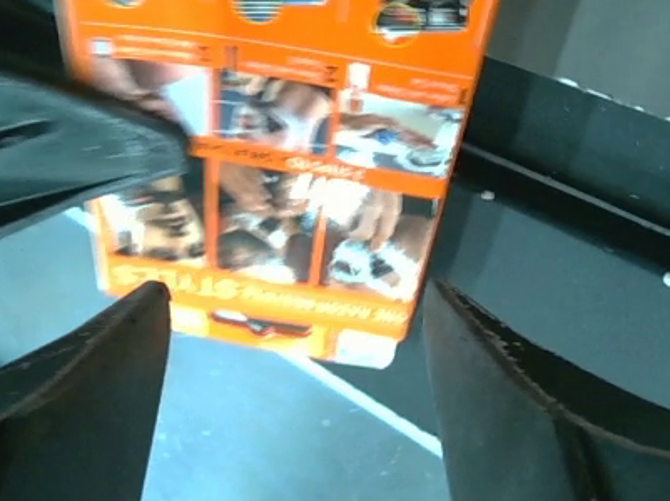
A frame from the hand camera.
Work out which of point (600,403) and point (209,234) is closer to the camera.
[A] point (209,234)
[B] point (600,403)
B

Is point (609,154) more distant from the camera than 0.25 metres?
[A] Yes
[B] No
B

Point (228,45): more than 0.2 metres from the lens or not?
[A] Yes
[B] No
B

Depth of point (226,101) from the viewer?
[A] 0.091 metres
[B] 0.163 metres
B

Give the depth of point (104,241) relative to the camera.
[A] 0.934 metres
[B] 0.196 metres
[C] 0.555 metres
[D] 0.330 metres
B

